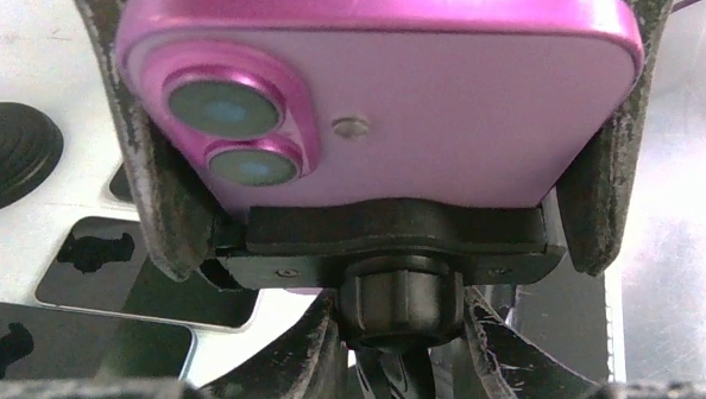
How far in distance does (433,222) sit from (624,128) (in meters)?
0.039

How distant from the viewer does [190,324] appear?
1.098ft

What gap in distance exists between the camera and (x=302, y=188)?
101mm

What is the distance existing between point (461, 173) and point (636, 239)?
0.307 metres

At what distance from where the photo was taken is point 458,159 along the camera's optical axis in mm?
89

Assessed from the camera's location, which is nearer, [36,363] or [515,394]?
[515,394]

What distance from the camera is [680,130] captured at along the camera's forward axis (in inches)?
15.73

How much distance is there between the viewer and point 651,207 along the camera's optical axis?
355 mm

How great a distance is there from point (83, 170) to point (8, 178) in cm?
5.0

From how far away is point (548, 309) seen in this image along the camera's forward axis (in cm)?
31.4

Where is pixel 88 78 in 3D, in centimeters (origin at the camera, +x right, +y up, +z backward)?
(-23.9, 10.9, -50.3)

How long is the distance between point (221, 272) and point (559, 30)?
0.301 ft

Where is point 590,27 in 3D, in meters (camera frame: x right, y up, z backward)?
(0.029, 0.021, -0.061)

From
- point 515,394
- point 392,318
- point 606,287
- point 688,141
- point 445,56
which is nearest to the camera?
point 515,394

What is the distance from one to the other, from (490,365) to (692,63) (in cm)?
49.2

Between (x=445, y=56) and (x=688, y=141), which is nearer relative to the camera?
(x=445, y=56)

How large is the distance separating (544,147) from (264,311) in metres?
0.282

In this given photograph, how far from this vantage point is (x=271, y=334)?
329 mm

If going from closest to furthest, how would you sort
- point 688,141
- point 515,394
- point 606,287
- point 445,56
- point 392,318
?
point 515,394 < point 445,56 < point 392,318 < point 606,287 < point 688,141

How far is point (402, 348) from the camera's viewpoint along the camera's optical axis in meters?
0.111

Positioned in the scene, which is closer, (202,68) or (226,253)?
(202,68)

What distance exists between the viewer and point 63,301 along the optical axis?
13.83 inches

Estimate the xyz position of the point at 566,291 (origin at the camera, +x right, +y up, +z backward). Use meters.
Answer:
(0.141, -0.061, -0.320)
